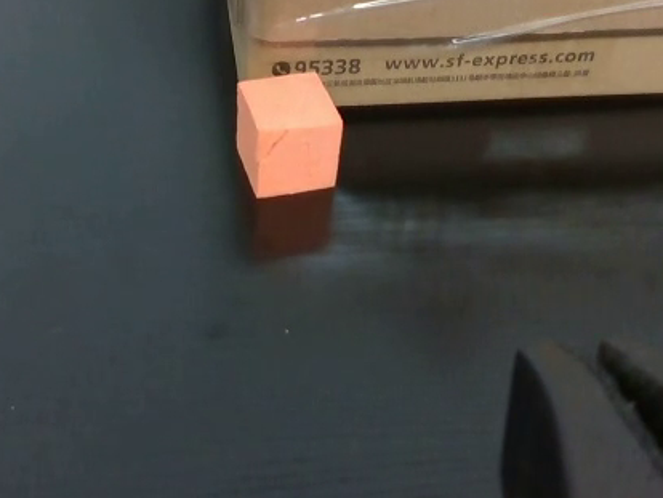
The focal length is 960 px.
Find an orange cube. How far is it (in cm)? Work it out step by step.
Pixel: (290, 136)
Edges: (282, 75), (297, 194)
Apparent span = sqrt((297 - 282)**2 + (194 - 75)**2) = 120 px
Physical span ~ 5.2 cm
Depth = focal length * physical span / apparent span = 960 * 5.2 / 120 = 41.6 cm
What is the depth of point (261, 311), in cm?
36.3
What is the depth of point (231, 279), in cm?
37.5
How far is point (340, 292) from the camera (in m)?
0.37
